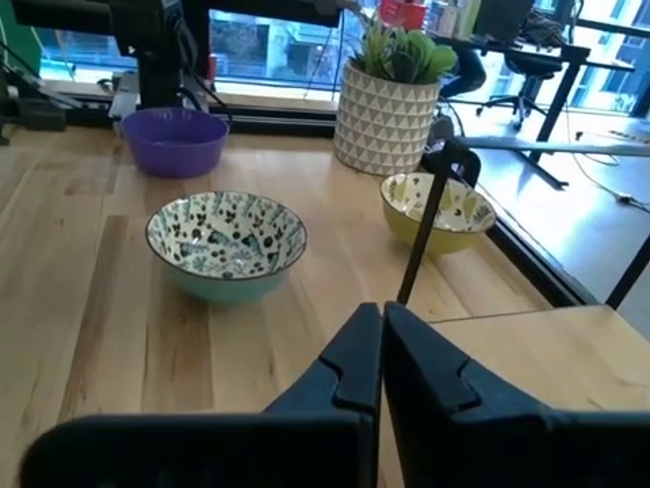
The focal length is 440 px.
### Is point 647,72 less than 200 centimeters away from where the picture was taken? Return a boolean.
false

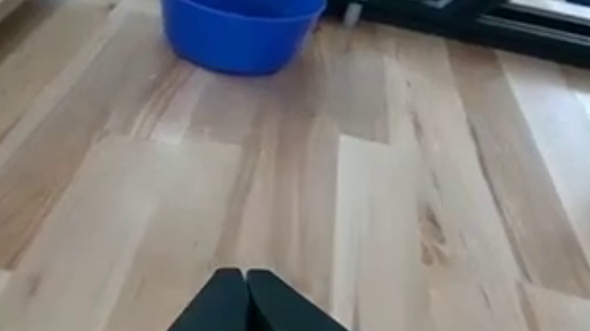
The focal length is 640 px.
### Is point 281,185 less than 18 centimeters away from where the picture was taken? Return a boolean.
false

